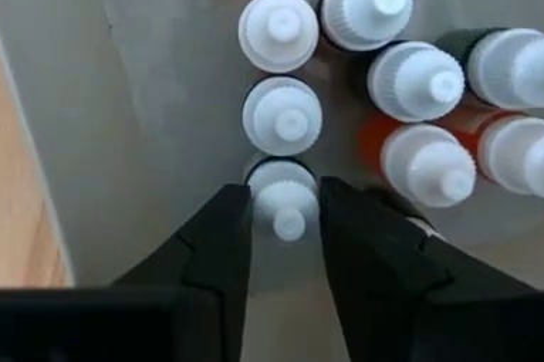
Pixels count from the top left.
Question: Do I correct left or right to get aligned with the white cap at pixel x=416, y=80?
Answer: With the gripper as reference, the white cap at pixel x=416, y=80 sits to the right.

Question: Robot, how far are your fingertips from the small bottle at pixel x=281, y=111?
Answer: From the fingertips, the distance to the small bottle at pixel x=281, y=111 comes to 2.3 cm.

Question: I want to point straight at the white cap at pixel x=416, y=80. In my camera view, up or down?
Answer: In image space, the end effector points at the white cap at pixel x=416, y=80 after moving up.

